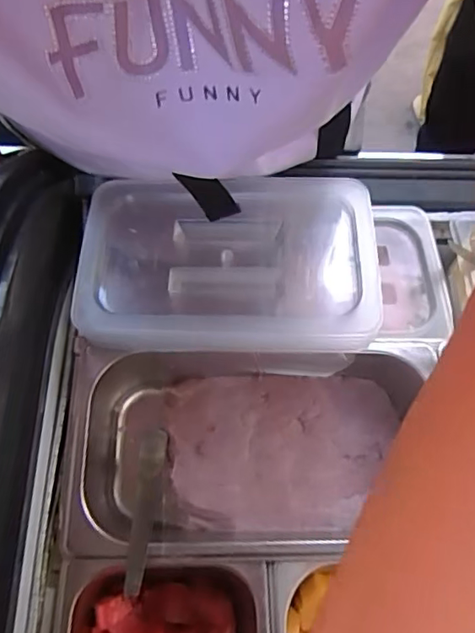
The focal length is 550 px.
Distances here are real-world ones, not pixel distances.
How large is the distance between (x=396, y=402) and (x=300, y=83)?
410 mm

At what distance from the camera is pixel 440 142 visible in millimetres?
1234

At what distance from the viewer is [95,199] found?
521 millimetres

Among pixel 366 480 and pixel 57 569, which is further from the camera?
pixel 366 480

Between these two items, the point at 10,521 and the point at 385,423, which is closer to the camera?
the point at 10,521

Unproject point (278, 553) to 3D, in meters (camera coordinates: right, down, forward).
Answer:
(0.032, 0.186, 0.460)

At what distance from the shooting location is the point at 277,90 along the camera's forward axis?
0.256 meters

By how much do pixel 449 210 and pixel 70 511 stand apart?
0.480 meters

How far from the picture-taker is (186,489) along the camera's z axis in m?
0.537

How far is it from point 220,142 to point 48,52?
0.329 feet

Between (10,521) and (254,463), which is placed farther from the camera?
(254,463)

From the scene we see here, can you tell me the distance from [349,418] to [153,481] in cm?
20.2

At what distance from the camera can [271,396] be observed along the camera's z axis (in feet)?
1.855

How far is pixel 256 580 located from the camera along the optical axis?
1.491 feet

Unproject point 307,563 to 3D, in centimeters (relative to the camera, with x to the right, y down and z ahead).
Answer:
(5.5, 19.4, 46.2)

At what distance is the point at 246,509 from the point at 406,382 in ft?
0.673

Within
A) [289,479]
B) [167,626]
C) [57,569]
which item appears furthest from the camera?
[289,479]

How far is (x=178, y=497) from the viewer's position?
0.534 m

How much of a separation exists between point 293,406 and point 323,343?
0.101m

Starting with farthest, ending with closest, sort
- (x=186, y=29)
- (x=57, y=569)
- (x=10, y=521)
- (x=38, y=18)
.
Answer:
(x=57, y=569) → (x=10, y=521) → (x=186, y=29) → (x=38, y=18)

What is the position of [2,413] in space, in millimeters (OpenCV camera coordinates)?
(-180, 73, 428)

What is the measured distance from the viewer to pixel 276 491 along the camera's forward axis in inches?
21.16

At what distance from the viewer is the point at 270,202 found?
53.7 centimetres
